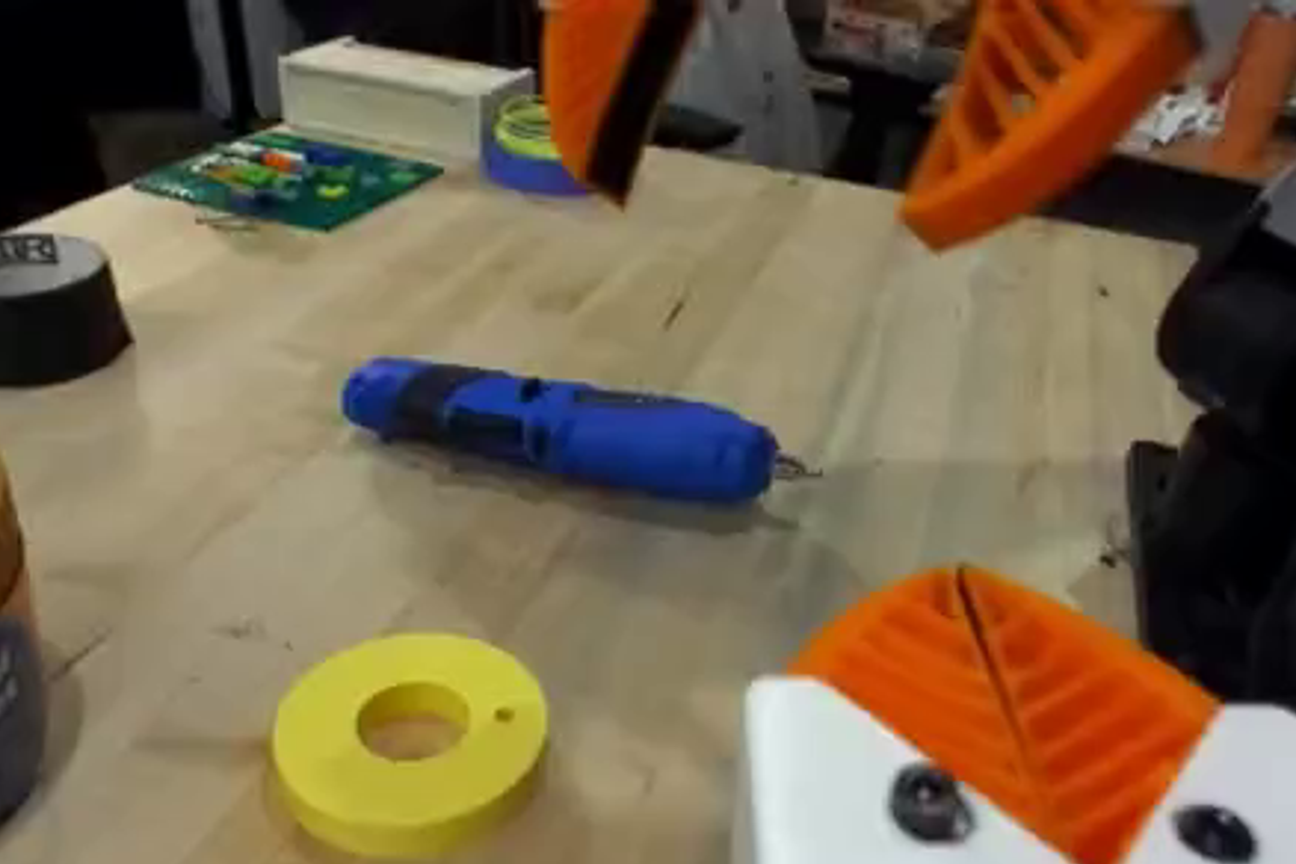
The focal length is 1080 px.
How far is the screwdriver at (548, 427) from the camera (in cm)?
51.0
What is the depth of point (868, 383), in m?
0.623
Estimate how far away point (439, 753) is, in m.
0.364
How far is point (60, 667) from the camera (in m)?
0.385
